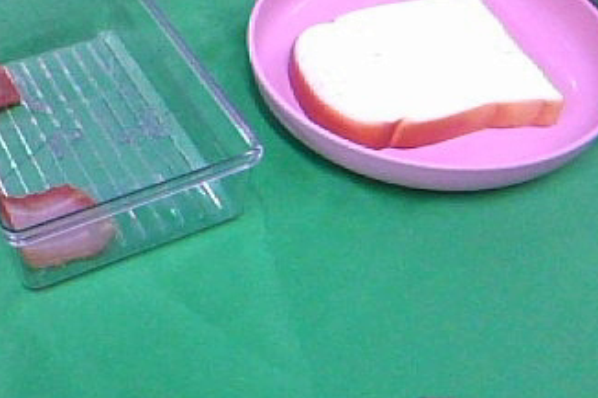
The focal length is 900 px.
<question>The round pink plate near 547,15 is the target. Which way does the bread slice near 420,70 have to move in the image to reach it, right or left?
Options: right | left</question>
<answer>right</answer>
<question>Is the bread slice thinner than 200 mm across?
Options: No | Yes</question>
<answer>Yes</answer>
